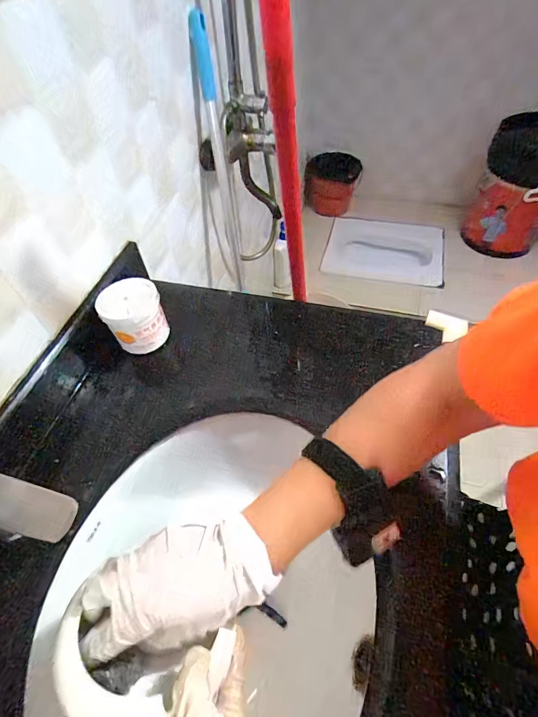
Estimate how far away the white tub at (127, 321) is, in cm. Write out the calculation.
Edges: (116, 281), (152, 352)
Actual size ≈ 11.1 cm
Size in pixels = √((152 - 116)² + (352 - 281)²) = 80 px
Focal length ≈ 380 px
Depth = focal length · actual size / size in pixels = 380 · 11.1 / 80 = 52.7 cm
